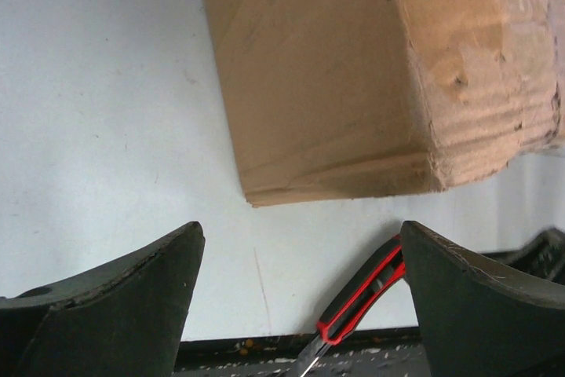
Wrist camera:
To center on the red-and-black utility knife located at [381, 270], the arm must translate right.
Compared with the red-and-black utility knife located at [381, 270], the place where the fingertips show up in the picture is higher.
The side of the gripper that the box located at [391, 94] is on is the right.
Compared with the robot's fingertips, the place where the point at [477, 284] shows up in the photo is lower.
